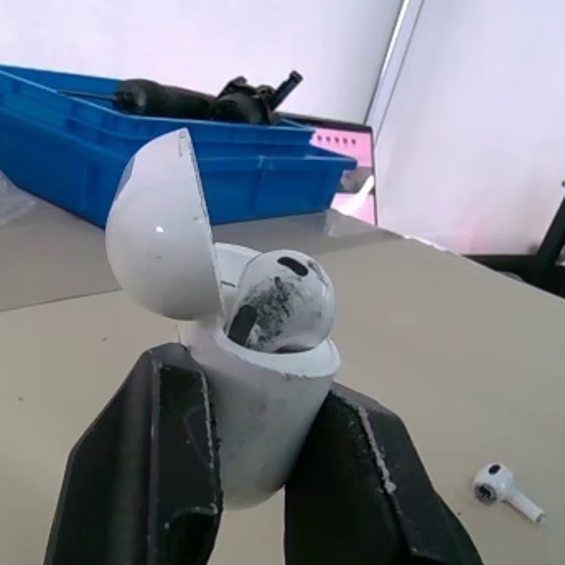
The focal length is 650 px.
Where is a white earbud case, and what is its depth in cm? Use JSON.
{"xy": [264, 424], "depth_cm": 7.9}
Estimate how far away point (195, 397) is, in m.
0.074
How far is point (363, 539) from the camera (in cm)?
6.9
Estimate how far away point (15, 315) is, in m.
0.340
